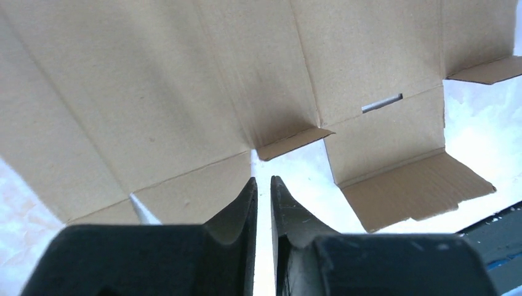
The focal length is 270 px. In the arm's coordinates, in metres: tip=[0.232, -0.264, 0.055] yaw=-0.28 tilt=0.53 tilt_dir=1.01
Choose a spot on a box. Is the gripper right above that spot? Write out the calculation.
Box: at (152, 86)
Where the gripper would land: (257, 158)
Gap right in the picture ≈ -0.062 m
Gap up in the picture ≈ 0.049 m
Picture right, in the arm's axes = (cos(yaw), sin(yaw)) = (cos(-0.28), sin(-0.28)) = (0.961, -0.276)
Picture up, in the arm's axes = (-sin(yaw), cos(yaw)) = (0.276, 0.961)
Move = gap right · picture right + gap up · picture up = -0.062 · (0.961, -0.276) + 0.049 · (0.276, 0.961) = (-0.046, 0.064) m
New position = tip + move = (0.232, -0.264) + (-0.046, 0.064) = (0.186, -0.200) m
Distance to move = √((-0.046)² + 0.064²) = 0.079 m
Lined up (within 0.02 m)? 0.079 ≥ 0.02, so no
